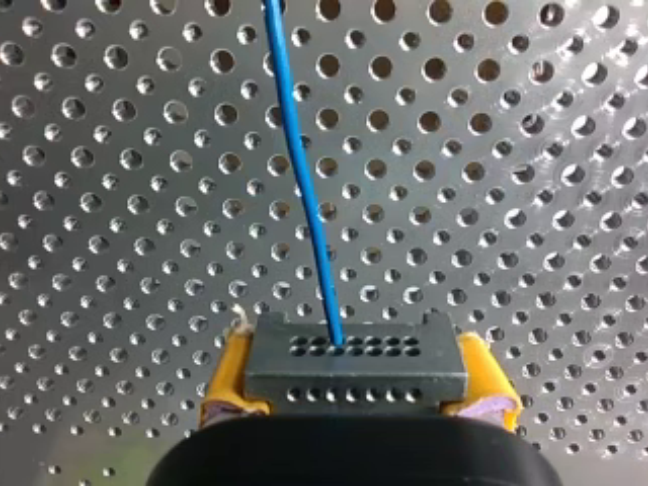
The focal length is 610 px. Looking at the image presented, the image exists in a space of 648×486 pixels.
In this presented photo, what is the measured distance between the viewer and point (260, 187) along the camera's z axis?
0.855 feet

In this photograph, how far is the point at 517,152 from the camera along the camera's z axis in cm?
24.4

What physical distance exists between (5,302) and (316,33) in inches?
7.58

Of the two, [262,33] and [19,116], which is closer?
[262,33]

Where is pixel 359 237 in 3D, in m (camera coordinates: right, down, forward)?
(0.015, -0.002, 0.265)

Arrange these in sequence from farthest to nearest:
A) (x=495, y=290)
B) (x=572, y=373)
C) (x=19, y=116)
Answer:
(x=572, y=373), (x=495, y=290), (x=19, y=116)

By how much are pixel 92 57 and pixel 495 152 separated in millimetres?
161

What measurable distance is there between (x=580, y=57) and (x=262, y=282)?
159 mm

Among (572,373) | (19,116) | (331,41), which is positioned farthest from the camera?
(572,373)

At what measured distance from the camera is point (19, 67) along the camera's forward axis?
24.1cm

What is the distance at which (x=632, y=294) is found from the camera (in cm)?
27.0

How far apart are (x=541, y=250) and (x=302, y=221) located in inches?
4.12

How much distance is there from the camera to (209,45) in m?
0.233

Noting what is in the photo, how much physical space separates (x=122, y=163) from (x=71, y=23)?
0.179 ft

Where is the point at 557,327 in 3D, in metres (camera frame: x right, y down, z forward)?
(0.109, 0.039, 0.279)

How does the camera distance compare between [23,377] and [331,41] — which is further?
[23,377]

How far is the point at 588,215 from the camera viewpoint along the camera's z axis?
0.833 feet

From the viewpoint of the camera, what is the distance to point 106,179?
0.261 metres

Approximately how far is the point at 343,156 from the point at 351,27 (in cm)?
4.9

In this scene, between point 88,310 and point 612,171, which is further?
point 88,310

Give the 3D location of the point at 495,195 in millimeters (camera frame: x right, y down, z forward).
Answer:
(72, -20, 256)

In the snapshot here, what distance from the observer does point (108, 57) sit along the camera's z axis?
0.238 meters

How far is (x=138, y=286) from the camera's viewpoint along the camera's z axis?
283 millimetres
